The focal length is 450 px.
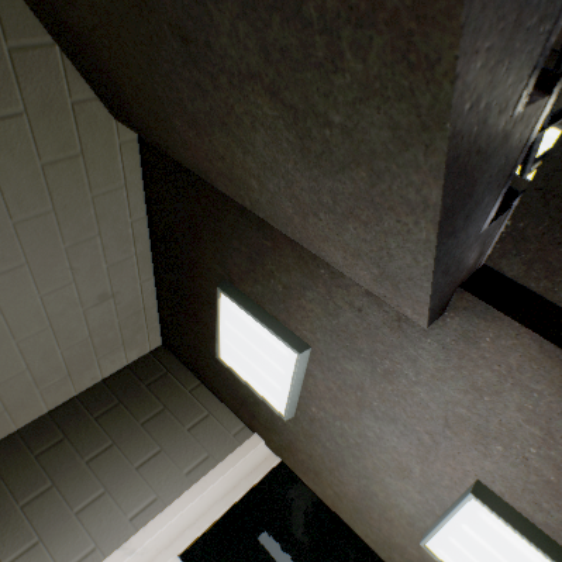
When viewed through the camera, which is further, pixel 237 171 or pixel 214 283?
pixel 214 283

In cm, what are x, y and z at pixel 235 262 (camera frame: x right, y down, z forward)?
(-19, -7, 190)

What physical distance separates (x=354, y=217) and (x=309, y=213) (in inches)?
7.8

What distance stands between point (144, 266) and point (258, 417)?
1.02 metres

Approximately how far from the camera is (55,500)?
2146 millimetres

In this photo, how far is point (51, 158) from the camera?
1.79 metres

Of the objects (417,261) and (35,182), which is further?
(35,182)

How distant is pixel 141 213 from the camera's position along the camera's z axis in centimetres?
226

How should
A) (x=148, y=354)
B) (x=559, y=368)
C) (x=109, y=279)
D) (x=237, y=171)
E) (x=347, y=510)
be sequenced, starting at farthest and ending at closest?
(x=148, y=354) → (x=109, y=279) → (x=347, y=510) → (x=237, y=171) → (x=559, y=368)

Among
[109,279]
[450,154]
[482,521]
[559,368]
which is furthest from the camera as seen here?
[109,279]

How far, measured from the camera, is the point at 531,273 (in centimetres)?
119

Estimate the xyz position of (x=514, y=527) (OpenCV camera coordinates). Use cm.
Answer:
(72, 76, 133)

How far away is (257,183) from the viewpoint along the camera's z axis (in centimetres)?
125

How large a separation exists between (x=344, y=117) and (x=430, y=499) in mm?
1503

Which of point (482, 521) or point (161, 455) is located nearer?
point (482, 521)

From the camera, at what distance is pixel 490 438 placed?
132 cm

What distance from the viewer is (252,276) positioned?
73.0 inches

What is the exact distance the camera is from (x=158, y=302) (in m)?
2.68

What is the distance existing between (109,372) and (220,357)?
0.86 meters

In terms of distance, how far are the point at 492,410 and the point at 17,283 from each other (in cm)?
191

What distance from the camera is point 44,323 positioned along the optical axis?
217cm

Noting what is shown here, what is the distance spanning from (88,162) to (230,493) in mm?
1813

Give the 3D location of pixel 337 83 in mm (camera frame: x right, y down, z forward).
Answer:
(80, -275, 659)
